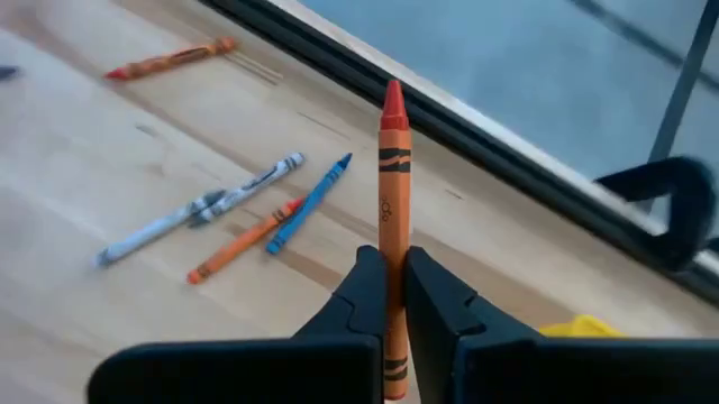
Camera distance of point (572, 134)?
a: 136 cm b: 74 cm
a

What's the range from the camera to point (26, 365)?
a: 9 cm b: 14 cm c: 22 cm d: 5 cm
c

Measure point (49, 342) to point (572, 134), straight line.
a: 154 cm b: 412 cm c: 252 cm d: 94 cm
a

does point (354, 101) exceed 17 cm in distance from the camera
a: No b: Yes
b

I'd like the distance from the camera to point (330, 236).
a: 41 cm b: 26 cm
b

